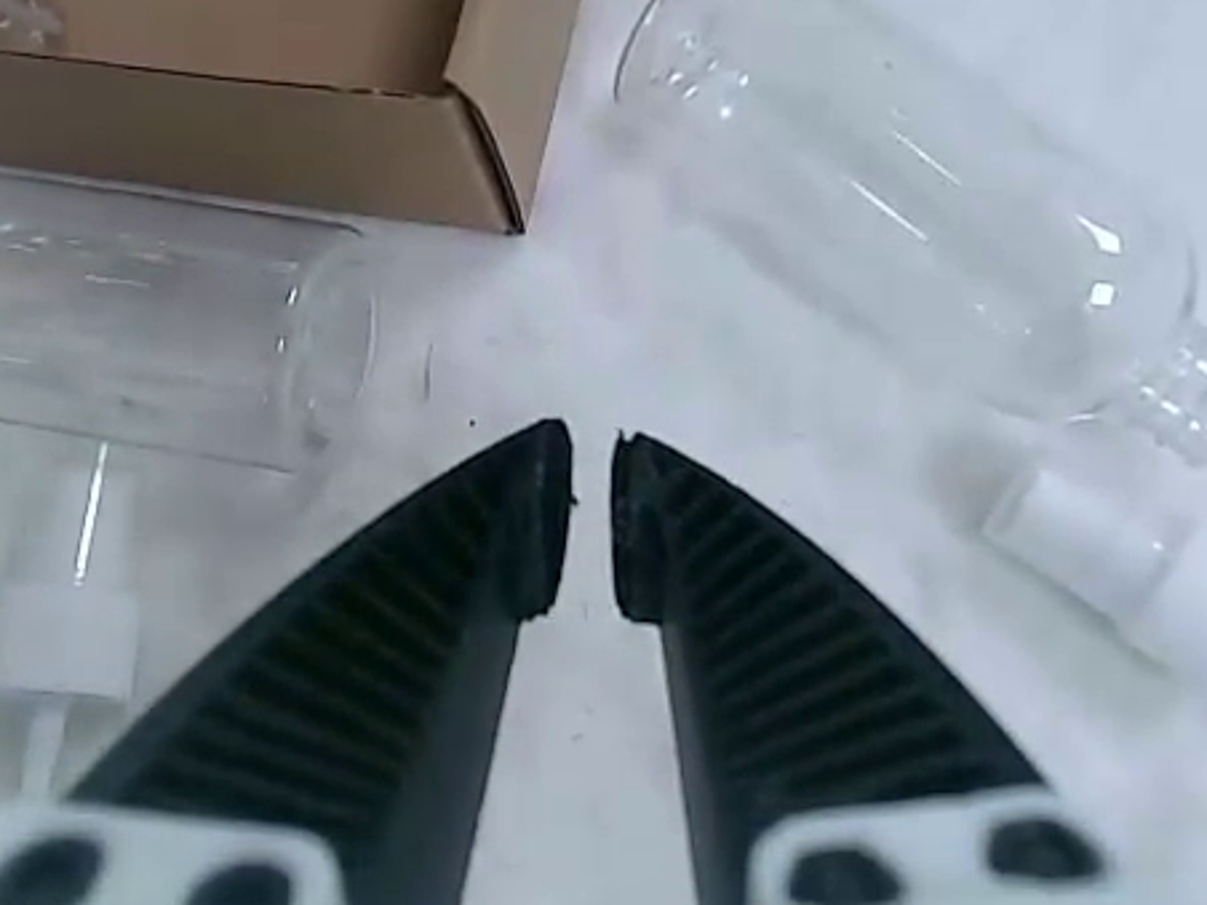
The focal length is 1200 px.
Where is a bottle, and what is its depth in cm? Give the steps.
Location: (853, 161)
Edge pixels: (863, 330), (1018, 113)
Size in the image = √((1018 - 863)² + (330 - 113)²) = 267 px
Physical size ≈ 5.1 cm
Depth = focal length · physical size / size in the image = 1200 · 5.1 / 267 = 22.9 cm
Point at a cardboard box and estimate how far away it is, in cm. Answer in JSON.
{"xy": [319, 9], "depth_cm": 24.4}
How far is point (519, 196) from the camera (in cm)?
21.5
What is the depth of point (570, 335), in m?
0.217
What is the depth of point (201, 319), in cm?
22.3
